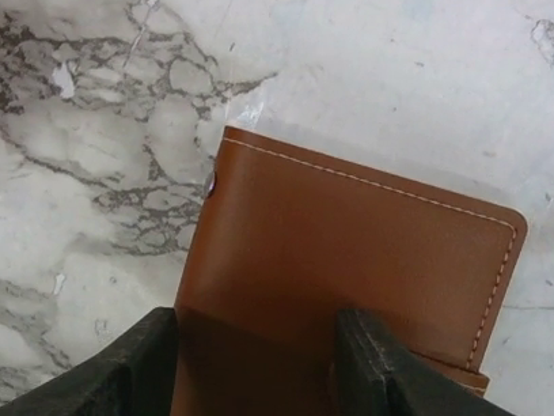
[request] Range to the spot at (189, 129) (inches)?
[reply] 6.4 inches
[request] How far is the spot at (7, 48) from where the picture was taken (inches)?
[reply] 6.5 inches
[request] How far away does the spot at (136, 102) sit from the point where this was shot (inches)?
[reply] 6.4 inches
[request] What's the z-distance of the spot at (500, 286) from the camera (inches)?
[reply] 5.7 inches
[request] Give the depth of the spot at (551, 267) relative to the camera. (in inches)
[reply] 6.0 inches
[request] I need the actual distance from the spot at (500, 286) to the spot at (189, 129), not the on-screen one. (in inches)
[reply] 3.6 inches
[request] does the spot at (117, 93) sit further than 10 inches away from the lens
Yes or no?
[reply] no
